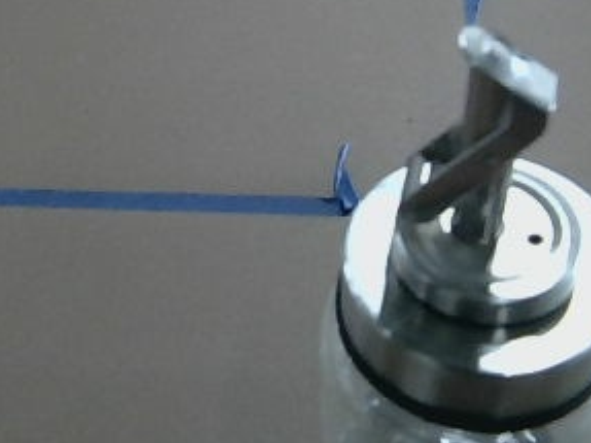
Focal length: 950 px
(1) What's the range from the camera to the point at (577, 165) in centimeters?
Solution: ~40.9 cm
(2) What is the depth value of the point at (452, 106) in centimeters?
Solution: ~43.4 cm
(3) The point at (449, 433) — depth in centimeters?
Solution: ~17.1 cm
(4) Along the viewing direction, how far away is the point at (305, 324) in centimeters?
Solution: ~36.0 cm
(5) dist the point at (452, 106) to the point at (186, 69) in centimeters?
Solution: ~12.6 cm
(6) Distance of the point at (186, 69) from the lens in centimeters?
Solution: ~45.3 cm
(7) Give me the depth of the point at (404, 281). (Unit: centimeters)
Solution: ~16.4 cm
